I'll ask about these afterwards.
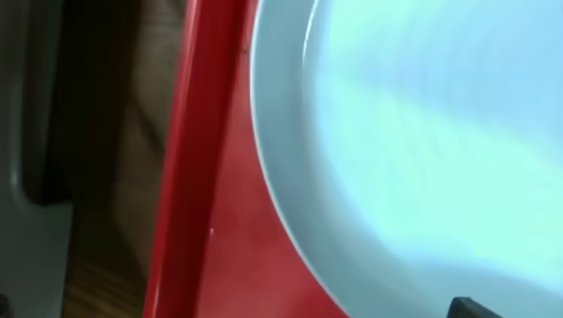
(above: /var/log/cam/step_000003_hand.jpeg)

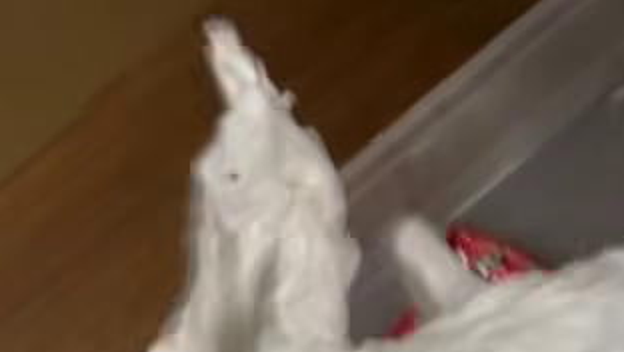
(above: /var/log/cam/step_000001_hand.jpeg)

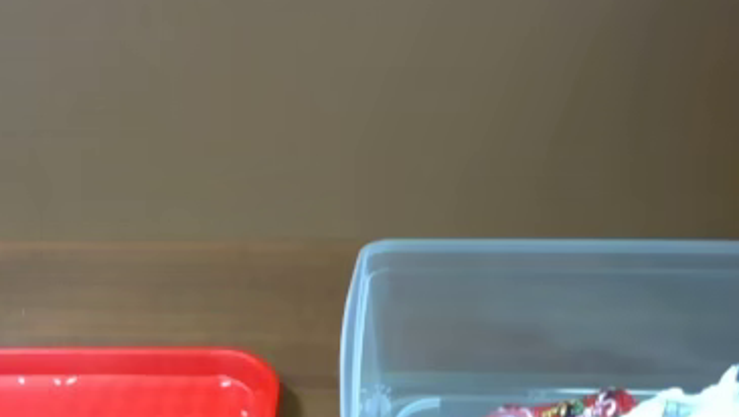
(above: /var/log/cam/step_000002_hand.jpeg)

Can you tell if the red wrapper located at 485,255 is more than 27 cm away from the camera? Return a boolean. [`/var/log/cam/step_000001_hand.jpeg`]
True

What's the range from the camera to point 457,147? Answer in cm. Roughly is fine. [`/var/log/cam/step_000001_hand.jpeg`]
About 31 cm

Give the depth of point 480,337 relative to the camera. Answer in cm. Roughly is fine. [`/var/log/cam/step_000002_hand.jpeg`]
About 39 cm

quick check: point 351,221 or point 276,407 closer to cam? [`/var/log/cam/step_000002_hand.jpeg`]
Point 276,407

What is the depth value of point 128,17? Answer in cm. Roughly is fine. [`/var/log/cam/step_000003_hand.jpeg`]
About 18 cm

